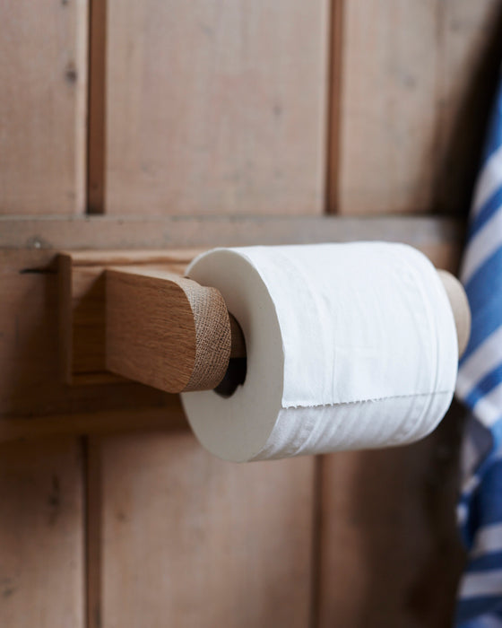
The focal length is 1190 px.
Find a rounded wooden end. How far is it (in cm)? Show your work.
Pixel: (209, 336)
Edge pixels: (207, 288), (210, 389)
Span in the image = sqrt((210 - 207)^2 + (389 - 288)^2) = 101 px
Real span: about 4.7 cm
Distance = focal length * real span / span in the image = 1190 * 4.7 / 101 = 55.4 cm
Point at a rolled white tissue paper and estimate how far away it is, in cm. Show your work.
Pixel: (327, 350)
Edge pixels: (182, 396), (451, 315)
Span in the image = sqrt((451 - 182)^2 + (396 - 315)^2) = 281 px
Real span: about 13.5 cm
Distance = focal length * real span / span in the image = 1190 * 13.5 / 281 = 57.2 cm
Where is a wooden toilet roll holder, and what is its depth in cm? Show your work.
Pixel: (160, 322)
Edge pixels: (63, 318), (468, 326)
Span in the image = sqrt((468 - 63)^2 + (326 - 318)^2) = 405 px
Real span: about 20.4 cm
Distance = focal length * real span / span in the image = 1190 * 20.4 / 405 = 59.9 cm
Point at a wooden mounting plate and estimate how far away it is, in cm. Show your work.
Pixel: (92, 306)
Edge pixels: (62, 378), (134, 250)
Span in the image = sqrt((134 - 62)^2 + (378 - 250)^2) = 147 px
Real span: about 7.7 cm
Distance = focal length * real span / span in the image = 1190 * 7.7 / 147 = 62.3 cm
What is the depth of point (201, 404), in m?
0.61
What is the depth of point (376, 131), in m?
0.77
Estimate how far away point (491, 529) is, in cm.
75.2
